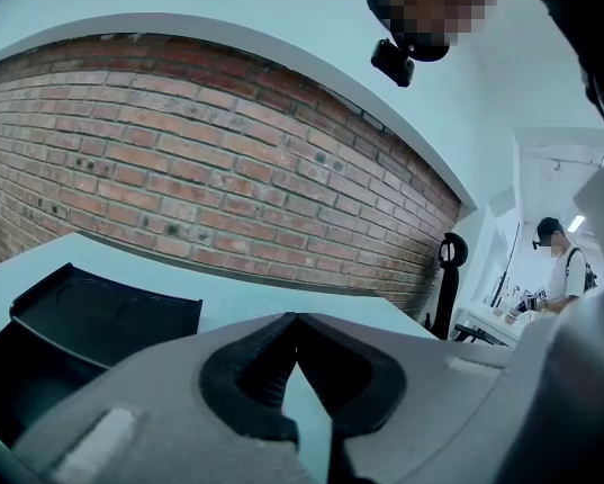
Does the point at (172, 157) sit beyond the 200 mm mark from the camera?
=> Yes.
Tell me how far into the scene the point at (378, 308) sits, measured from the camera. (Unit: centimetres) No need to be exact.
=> 58 cm or so.
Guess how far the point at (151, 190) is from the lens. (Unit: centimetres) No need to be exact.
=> About 36 cm.
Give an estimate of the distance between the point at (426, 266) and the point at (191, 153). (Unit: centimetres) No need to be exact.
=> Roughly 125 cm in a straight line.
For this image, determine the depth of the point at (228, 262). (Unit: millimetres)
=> Estimated at 496 mm.
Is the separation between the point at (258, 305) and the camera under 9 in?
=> No.
